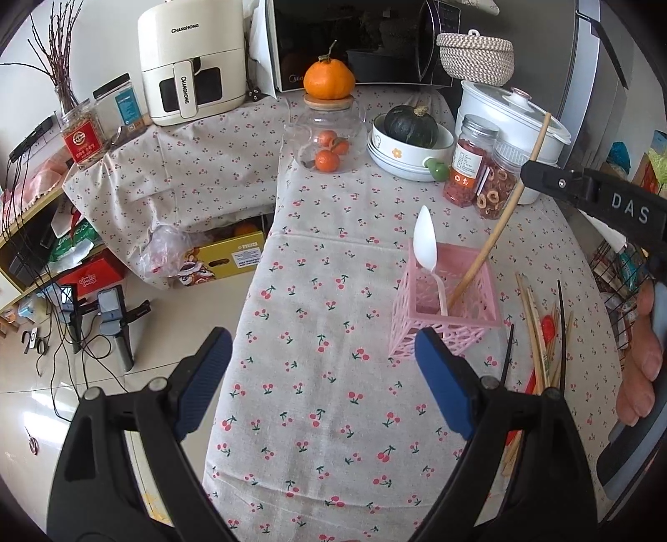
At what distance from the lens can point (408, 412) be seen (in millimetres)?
204

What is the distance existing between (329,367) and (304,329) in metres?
0.049

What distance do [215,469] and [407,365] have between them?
219mm

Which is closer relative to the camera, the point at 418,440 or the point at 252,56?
the point at 418,440

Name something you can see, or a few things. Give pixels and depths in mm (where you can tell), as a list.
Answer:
- white pot [513,113]: 251 mm
- wire rack [617,267]
- green squash [411,125]: 358 mm
- pink lattice basket [459,252]: 201 mm
- long wooden chopstick [494,237]: 174 mm
- white spoon [425,246]: 176 mm

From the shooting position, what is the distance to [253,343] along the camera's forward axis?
0.253 meters

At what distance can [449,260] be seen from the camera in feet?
0.685

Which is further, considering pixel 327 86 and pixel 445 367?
pixel 327 86

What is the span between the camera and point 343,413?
0.683 feet

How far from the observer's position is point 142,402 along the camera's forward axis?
2.24 inches

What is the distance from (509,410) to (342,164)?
1.469ft

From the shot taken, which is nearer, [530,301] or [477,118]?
[530,301]

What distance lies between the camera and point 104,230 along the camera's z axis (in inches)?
18.56

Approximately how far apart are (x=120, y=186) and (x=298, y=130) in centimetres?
40.2

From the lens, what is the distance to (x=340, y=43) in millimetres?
363

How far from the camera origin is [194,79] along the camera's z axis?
1.067 feet

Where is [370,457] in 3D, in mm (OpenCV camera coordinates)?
(43, 176, 179)

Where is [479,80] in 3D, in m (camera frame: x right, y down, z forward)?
(0.302, -0.348, 0.328)
